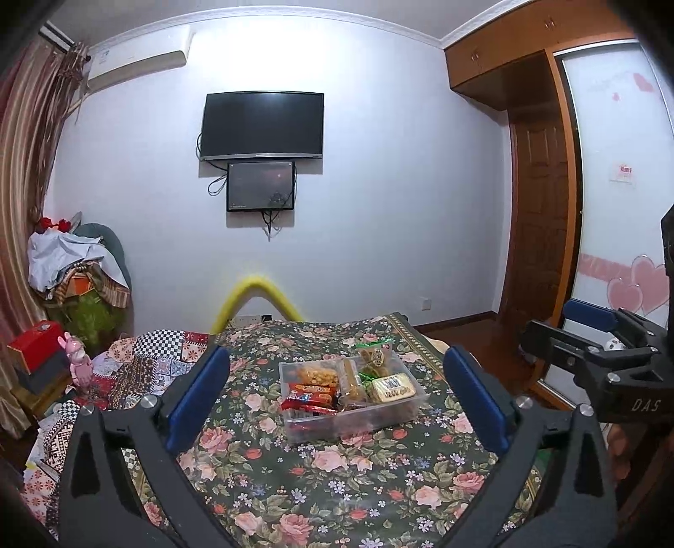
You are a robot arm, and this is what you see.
Given the point at (458, 251) and the point at (166, 143), the farther one from the lens is the point at (458, 251).
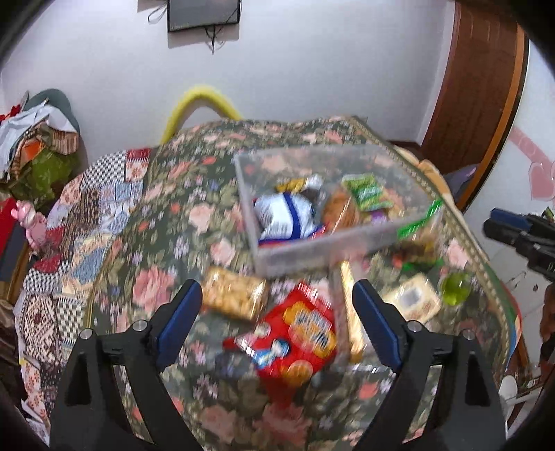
Given the point at (305, 107) and the point at (192, 210), the farther one from the lens is the point at (305, 107).
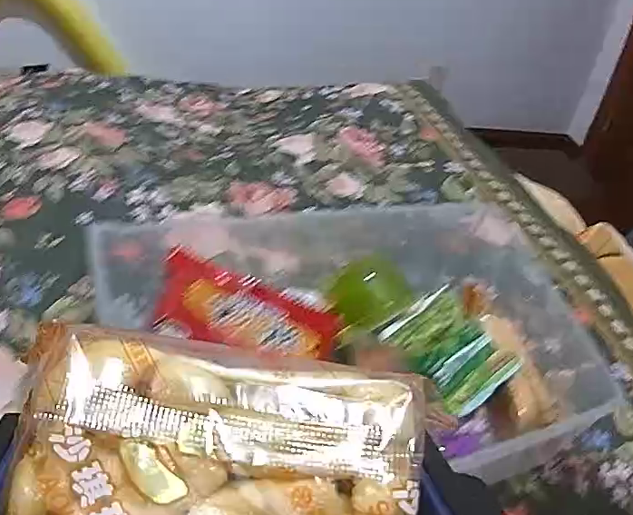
Given the point at (10, 33) and the point at (289, 323), the farther one from the lens is the point at (10, 33).
